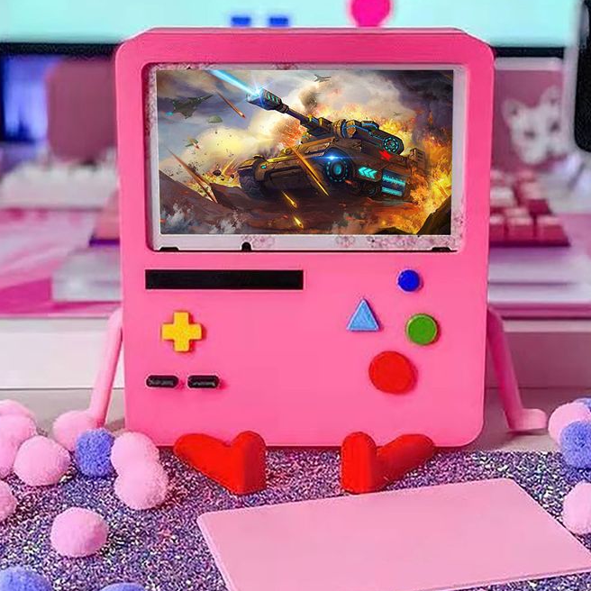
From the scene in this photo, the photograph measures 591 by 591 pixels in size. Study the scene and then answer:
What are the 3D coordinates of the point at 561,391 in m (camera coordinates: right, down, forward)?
(0.21, 0.08, 0.85)

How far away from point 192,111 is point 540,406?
0.35 m

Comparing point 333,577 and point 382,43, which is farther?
point 382,43

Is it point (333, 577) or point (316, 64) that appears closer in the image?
point (333, 577)

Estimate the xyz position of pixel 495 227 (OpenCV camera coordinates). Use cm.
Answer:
(16, -5, 84)

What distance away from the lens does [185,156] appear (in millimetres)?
702

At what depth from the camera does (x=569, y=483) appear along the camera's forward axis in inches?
27.0

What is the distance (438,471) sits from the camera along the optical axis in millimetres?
701

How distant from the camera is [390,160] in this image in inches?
27.5

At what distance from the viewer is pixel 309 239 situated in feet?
2.33

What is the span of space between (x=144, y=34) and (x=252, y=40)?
0.07m

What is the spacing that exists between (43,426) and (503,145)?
1.33 ft

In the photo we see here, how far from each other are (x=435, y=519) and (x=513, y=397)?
6.8 inches

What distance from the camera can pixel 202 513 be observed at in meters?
0.64

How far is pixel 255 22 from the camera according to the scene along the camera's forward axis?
2.65 feet

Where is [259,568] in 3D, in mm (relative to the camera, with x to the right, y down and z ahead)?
(-19, 145, 566)

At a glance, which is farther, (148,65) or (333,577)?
(148,65)

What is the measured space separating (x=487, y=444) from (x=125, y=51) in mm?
363

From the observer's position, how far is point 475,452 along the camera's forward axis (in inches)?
28.8

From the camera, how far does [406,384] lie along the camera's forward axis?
28.2 inches

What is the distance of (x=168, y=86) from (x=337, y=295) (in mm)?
176
